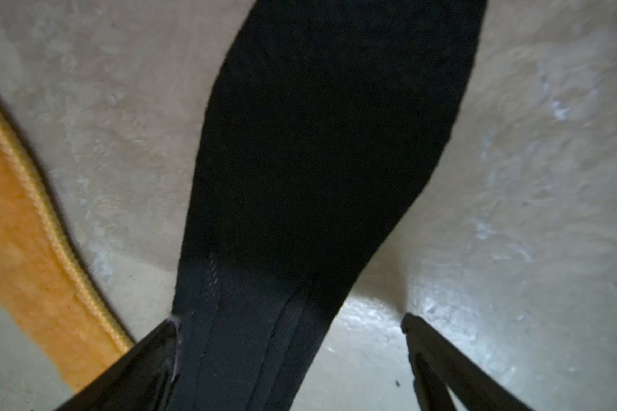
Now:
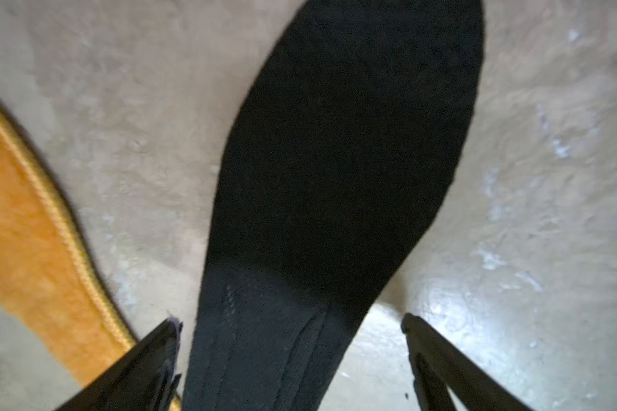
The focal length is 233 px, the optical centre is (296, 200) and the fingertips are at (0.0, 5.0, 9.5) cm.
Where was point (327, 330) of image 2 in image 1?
[313, 302]
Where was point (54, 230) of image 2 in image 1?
[22, 191]
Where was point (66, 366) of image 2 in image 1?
[36, 341]
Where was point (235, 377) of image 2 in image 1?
[217, 351]
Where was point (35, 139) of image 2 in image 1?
out of view
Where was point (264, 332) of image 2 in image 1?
[248, 302]
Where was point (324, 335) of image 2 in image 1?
[310, 306]
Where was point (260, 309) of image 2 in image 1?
[244, 280]
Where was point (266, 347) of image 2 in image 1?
[250, 319]
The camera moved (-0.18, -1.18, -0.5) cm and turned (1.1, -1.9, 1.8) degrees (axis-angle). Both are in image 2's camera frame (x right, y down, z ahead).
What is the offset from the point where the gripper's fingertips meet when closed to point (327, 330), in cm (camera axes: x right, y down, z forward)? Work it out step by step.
Match in image 1: (313, 302)
Lens distortion: small, but non-square pixels can throw off triangulation
Depth by eye ~ 10.1 cm
Right of the camera ~ 1.4 cm
Down from the camera ~ 5.3 cm
From the fingertips = (right, down, depth) - fingertips = (1.4, 5.3, 10.1) - (0.0, 5.0, 9.5) = (1.4, 0.3, 0.6) cm
Would closing now pinch that exact spot? yes
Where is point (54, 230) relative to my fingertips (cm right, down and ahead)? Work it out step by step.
Match in image 1: (22, 191)
Lens distortion: small, but non-square pixels can throw off triangulation
Depth by eye ~ 11.6 cm
Right of the camera = (x - centre x) * depth / focal length = (54 - 296) * 11.6 / 233 = -12.0 cm
Down from the camera = (y - centre y) * depth / focal length = (230 - 200) * 11.6 / 233 = 1.5 cm
From the fingertips = (right, down, depth) - fingertips = (-12.0, 1.5, 11.6) - (0.0, 5.0, 9.5) = (-12.0, -3.5, 2.1) cm
Would closing now pinch that exact spot? no
